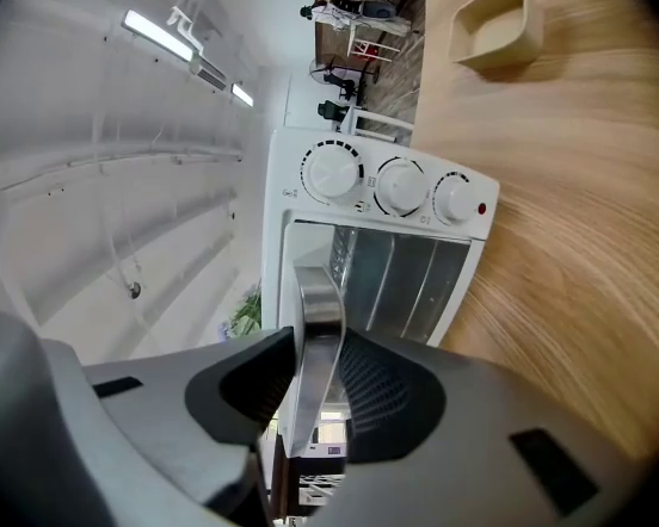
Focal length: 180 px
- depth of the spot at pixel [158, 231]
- ~235.3 cm
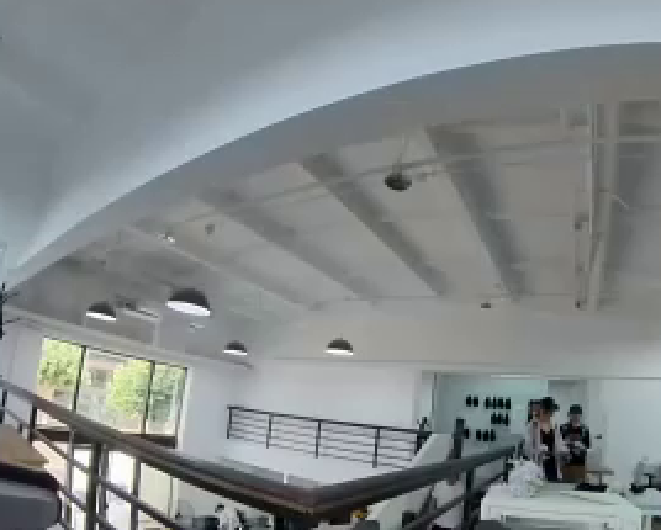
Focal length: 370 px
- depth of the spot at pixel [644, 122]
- ~226.9 cm
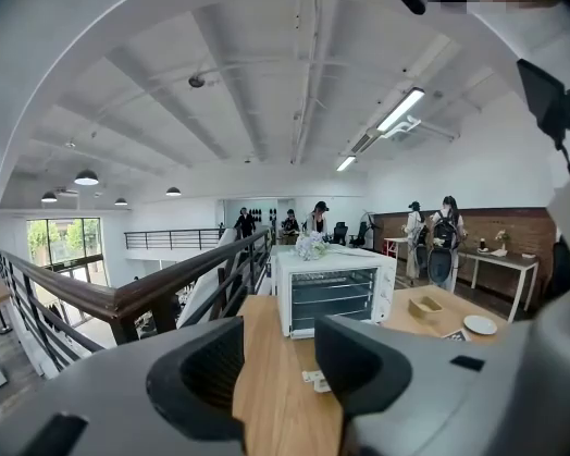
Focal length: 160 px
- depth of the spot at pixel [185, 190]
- ~581.0 cm
